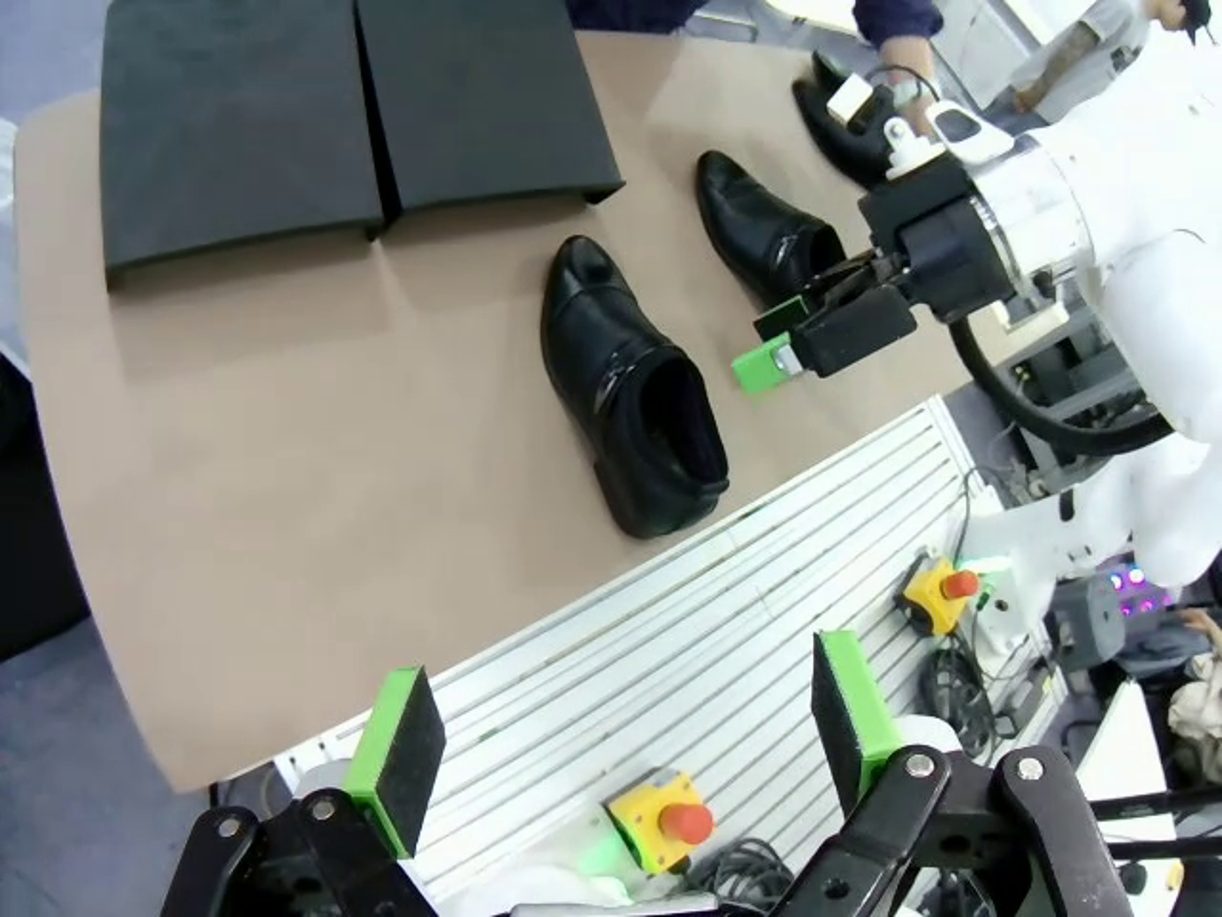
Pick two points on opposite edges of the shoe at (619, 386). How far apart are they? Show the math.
Real span ≈ 10.5 cm
Edge pixels: (568, 410), (686, 355)
Apparent span = sqrt((686 - 568)^2 + (410 - 355)^2) = 130 px
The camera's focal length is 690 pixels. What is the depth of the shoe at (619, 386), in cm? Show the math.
Distance from the camera = focal length * real span / apparent span = 690 * 10.5 / 130 = 55.7 cm
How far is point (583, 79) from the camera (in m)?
0.582
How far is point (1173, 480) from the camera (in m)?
0.633
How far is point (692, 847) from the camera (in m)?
0.562
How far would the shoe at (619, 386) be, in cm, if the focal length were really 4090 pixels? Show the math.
Distance from the camera = focal length * real span / apparent span = 4090 * 10.5 / 130 = 330.3 cm
